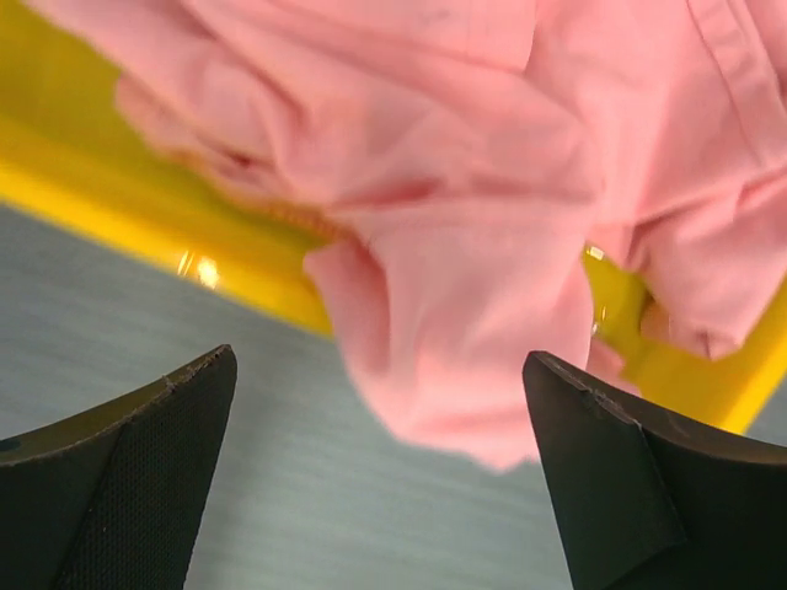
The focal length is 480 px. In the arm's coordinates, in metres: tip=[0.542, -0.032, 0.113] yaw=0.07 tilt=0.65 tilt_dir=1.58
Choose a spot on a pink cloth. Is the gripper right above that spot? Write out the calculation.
Pink cloth: at (485, 138)
Going straight down, the gripper lands at: (381, 333)
Offset right in the picture ≈ 0.040 m
Offset up in the picture ≈ 0.069 m
Picture right, in the arm's axes = (cos(yaw), sin(yaw)) = (cos(0.07), sin(0.07)) = (0.998, 0.070)
Picture up, in the arm's axes = (-sin(yaw), cos(yaw)) = (-0.070, 0.998)
Move = offset right × picture right + offset up × picture up = 0.040 × (0.998, 0.070) + 0.069 × (-0.070, 0.998) = (0.035, 0.072) m
Goal = tip + move = (0.542, -0.032) + (0.035, 0.072) = (0.577, 0.040) m
Distance to move = √(0.035² + 0.072²) = 0.080 m
Lined up (within 0.02 m)? 0.080 ≥ 0.02, so no
